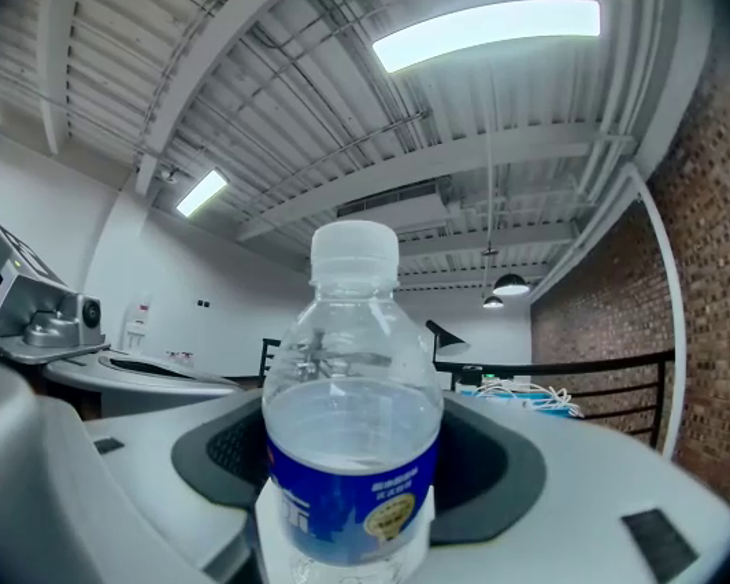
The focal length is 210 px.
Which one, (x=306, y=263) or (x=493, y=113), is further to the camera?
(x=306, y=263)

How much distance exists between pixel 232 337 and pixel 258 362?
2.413ft

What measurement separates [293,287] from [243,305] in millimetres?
1233

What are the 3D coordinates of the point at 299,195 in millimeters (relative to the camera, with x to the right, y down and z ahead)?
(-877, -1301, 2539)

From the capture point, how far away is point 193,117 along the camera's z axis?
49.22 inches

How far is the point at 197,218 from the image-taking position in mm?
2661

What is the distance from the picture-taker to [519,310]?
4.243 metres

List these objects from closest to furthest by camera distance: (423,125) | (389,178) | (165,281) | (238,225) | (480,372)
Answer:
(480,372) → (423,125) → (389,178) → (165,281) → (238,225)

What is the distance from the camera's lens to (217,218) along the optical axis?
2.929 m

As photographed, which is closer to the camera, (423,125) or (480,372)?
(480,372)

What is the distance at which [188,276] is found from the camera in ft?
8.598

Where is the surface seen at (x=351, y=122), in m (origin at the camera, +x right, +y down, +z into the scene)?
(-0.106, -1.498, 1.515)

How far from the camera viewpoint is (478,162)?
1.511 metres

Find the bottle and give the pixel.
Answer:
(352, 417)

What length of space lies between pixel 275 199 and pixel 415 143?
199.5 cm

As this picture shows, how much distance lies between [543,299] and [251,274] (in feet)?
19.773

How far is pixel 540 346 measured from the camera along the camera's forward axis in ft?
11.946

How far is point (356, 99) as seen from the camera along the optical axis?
4.238ft
